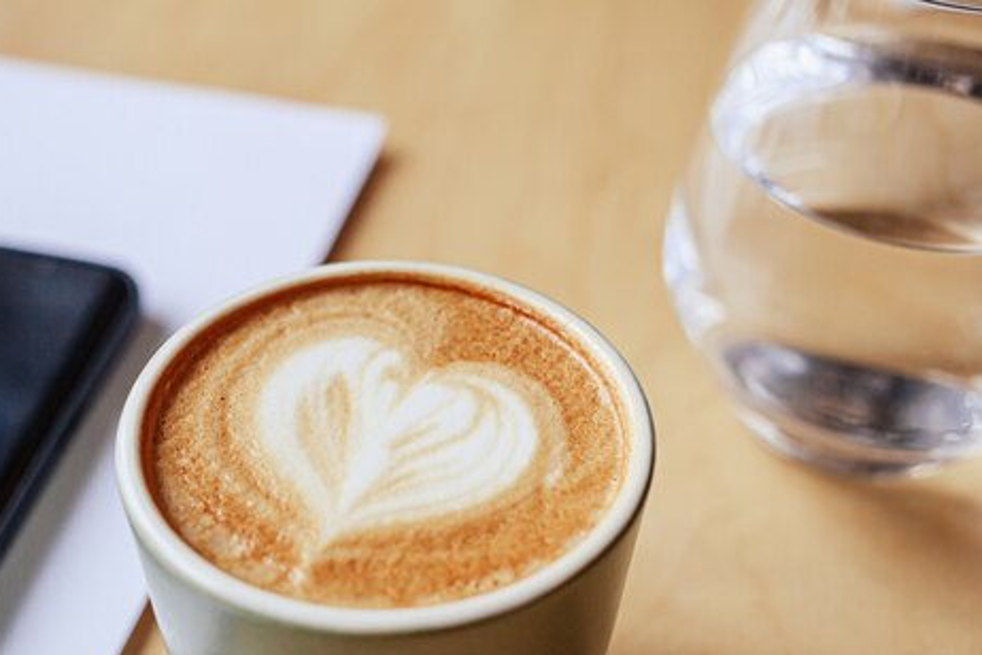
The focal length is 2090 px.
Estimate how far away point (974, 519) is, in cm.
45.8
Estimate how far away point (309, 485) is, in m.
0.371
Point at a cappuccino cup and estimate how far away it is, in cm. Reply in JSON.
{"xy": [387, 530], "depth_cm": 36.1}
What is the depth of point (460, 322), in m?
0.401
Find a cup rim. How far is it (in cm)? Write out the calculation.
Position in the image: (383, 617)
Opposite edges: (120, 490), (651, 456)
Size in pixels = sqrt((651 - 120)^2 + (490 - 456)^2) = 532 px
Real size ≈ 8.9 cm
Depth = focal length * real size / size in pixels = 2090 * 8.9 / 532 = 35.0 cm
